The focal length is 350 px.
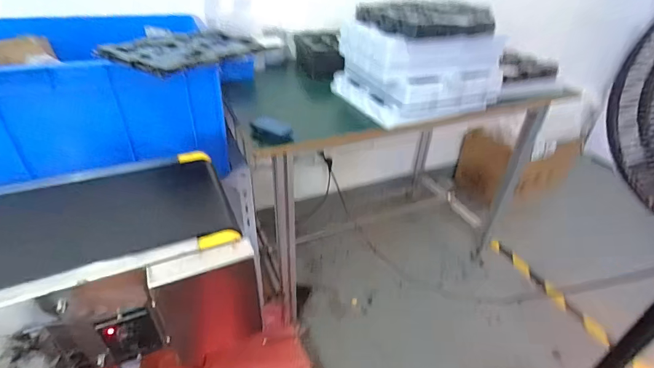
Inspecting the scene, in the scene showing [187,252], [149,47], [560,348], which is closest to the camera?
[187,252]

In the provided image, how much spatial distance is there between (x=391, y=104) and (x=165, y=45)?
49.4 centimetres

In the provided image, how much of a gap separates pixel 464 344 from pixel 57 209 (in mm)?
1214

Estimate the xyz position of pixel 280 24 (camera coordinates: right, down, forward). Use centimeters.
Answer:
(-15.1, -51.8, 113.7)

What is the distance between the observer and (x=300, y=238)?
145.5 centimetres

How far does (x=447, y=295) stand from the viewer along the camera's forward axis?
130.2cm

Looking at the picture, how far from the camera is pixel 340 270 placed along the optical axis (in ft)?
4.422

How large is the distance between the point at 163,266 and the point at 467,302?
1158 millimetres

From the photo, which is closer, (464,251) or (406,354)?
(406,354)

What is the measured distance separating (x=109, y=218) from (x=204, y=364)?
18.86 inches

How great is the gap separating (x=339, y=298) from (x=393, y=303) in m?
0.206

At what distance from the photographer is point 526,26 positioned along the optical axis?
1.708m

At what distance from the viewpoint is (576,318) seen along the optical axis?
121.2cm

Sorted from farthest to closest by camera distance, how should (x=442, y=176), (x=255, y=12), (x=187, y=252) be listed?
(x=442, y=176) → (x=255, y=12) → (x=187, y=252)

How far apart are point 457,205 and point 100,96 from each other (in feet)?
4.399

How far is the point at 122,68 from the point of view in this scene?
631 millimetres

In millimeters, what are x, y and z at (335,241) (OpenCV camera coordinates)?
(34, 233, 1422)

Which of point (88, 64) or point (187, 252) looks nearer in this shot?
point (187, 252)

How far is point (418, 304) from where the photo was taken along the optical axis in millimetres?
1309

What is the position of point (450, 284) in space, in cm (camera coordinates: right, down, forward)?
(46.6, 37.6, 131.8)

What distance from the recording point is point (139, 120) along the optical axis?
685 mm

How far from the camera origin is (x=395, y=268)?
136.3 centimetres

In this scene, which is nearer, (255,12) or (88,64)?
(88,64)
